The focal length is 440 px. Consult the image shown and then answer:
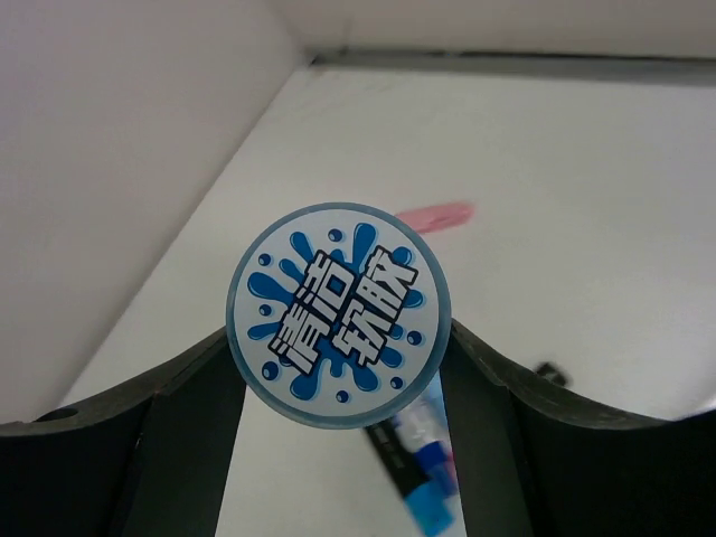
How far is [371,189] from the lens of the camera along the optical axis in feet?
1.682

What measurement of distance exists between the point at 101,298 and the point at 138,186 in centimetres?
16.0

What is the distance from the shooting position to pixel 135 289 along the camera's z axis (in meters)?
0.622

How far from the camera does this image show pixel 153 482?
78 mm

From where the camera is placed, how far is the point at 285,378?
118 mm

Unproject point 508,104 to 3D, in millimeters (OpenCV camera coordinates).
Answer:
(164, -184, 485)

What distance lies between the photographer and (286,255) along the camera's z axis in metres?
0.128

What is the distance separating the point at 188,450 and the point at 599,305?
1.129 feet

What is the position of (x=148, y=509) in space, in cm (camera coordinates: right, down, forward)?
(-3.7, 4.1, 7.6)

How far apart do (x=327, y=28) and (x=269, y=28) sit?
0.284 feet

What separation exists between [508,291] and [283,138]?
1.309 feet

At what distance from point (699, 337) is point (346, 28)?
1.872 feet

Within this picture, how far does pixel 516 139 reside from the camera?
45.9 centimetres

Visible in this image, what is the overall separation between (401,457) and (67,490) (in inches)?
12.72

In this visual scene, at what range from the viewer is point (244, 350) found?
0.121 meters

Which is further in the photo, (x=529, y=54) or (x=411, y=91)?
(x=411, y=91)

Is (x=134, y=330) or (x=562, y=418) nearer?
(x=562, y=418)

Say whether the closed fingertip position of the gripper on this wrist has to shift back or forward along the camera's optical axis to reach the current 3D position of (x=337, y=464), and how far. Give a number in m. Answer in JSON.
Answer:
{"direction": "forward", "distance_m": 0.233}

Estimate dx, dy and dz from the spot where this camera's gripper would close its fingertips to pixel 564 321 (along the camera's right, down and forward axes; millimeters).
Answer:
(171, 21, 208)

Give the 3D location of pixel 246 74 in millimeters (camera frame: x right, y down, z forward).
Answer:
(-168, -291, 649)

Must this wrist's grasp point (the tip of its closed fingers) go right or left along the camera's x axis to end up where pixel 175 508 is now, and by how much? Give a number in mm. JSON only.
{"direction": "left", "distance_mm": 31}

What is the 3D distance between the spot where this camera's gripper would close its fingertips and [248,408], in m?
0.339

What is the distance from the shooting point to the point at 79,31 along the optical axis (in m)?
0.478

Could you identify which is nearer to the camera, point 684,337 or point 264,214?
point 684,337

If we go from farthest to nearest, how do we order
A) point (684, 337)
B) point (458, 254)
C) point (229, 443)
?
1. point (458, 254)
2. point (684, 337)
3. point (229, 443)

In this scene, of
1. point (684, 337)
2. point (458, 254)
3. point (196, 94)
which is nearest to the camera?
point (684, 337)

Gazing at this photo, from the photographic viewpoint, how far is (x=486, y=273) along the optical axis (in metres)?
0.405
